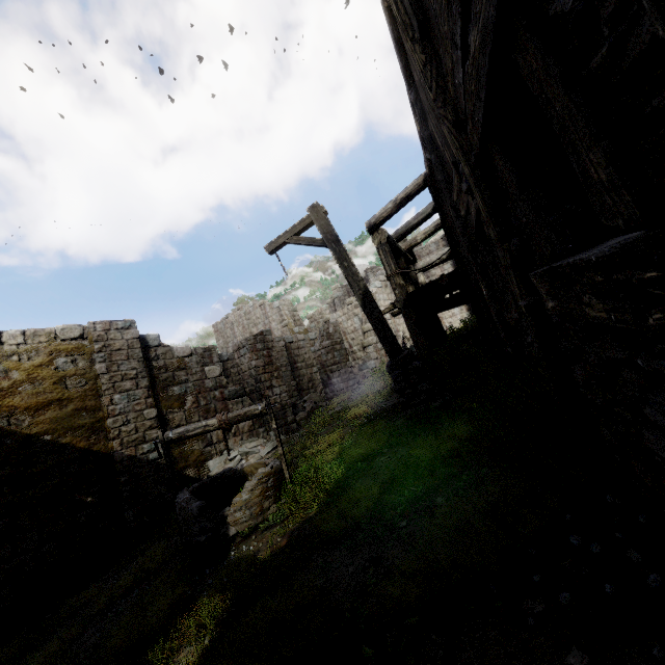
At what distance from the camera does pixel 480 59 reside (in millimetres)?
1497

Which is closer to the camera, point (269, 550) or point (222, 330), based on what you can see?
point (269, 550)

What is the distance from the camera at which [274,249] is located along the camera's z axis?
7277mm

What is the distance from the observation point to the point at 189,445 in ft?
37.1

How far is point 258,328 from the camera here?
30.9 m

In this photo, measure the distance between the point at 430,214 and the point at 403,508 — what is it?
1104 centimetres

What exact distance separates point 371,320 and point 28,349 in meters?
9.62

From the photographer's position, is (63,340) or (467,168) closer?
(467,168)

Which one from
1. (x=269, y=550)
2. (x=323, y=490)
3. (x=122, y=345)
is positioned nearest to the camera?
(x=269, y=550)

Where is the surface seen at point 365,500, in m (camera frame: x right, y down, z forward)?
(0.36, 1.86, 3.70)

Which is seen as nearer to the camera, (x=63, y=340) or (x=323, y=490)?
(x=323, y=490)

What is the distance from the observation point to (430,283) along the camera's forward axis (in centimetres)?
1005

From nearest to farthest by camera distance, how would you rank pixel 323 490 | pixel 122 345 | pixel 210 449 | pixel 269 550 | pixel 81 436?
pixel 269 550 < pixel 323 490 < pixel 81 436 < pixel 122 345 < pixel 210 449

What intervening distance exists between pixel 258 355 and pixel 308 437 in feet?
16.5

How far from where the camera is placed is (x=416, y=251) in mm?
25344

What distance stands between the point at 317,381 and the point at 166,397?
42.1 feet

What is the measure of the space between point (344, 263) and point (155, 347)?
27.3 ft

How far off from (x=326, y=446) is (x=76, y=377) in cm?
771

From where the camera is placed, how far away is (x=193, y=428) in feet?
21.1

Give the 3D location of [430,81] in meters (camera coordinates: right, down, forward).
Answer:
(0.88, -2.26, 2.99)

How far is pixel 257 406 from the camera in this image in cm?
664

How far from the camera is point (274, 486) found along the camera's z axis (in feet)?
19.6

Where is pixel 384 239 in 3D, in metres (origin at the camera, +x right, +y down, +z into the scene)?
(1.68, -2.97, 10.62)
